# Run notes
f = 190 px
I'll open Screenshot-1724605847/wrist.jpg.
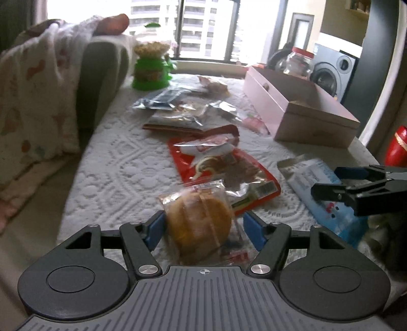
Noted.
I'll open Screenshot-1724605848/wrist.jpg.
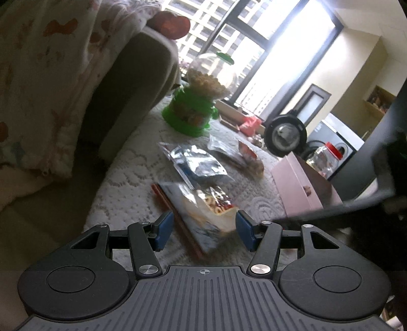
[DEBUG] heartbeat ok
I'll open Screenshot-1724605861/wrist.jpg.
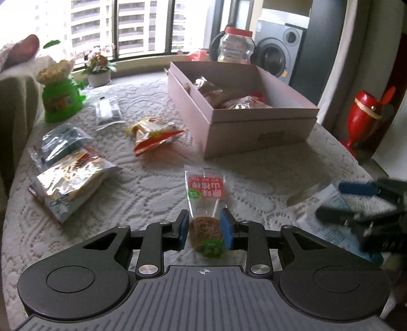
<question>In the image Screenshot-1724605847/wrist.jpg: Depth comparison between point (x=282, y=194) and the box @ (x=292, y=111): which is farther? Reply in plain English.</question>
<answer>The box @ (x=292, y=111) lies farther out.</answer>
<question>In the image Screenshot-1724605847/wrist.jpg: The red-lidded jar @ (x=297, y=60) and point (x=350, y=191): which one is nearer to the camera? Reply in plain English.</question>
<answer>Should be point (x=350, y=191).</answer>
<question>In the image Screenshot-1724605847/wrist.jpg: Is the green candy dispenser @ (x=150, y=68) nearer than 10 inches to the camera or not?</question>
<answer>no</answer>
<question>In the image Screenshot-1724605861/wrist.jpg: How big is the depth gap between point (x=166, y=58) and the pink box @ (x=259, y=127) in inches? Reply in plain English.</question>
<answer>Point (x=166, y=58) is 73.2 inches farther back.</answer>
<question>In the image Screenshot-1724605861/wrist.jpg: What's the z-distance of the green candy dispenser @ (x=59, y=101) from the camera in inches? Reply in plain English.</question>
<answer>9.8 inches from the camera.</answer>
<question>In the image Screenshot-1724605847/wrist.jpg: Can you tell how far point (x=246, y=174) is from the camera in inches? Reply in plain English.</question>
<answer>About 8.1 inches.</answer>
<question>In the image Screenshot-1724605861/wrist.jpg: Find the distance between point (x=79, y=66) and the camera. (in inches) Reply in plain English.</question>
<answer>Roughly 63.6 inches.</answer>
